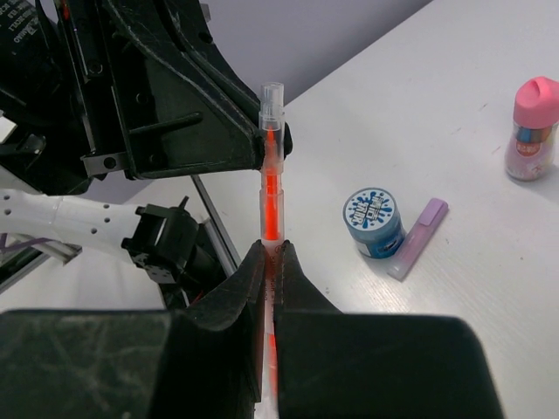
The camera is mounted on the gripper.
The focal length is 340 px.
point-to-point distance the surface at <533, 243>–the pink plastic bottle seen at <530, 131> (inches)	4.9
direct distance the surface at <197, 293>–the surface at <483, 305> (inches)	14.5
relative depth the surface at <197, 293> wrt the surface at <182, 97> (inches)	13.9
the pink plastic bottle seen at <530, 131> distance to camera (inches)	14.1
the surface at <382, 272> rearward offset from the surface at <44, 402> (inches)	15.7
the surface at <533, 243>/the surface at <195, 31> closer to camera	surface at <195, 31>
